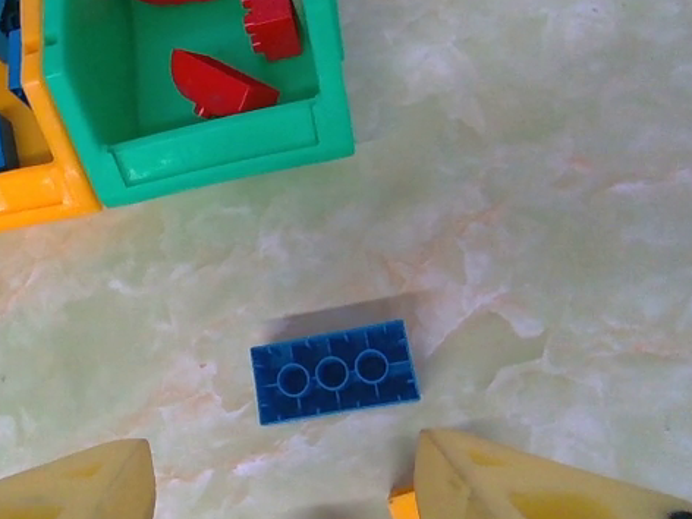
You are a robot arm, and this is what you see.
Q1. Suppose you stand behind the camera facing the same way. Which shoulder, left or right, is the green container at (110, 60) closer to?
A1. Left.

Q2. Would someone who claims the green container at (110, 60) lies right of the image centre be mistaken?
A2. Yes.

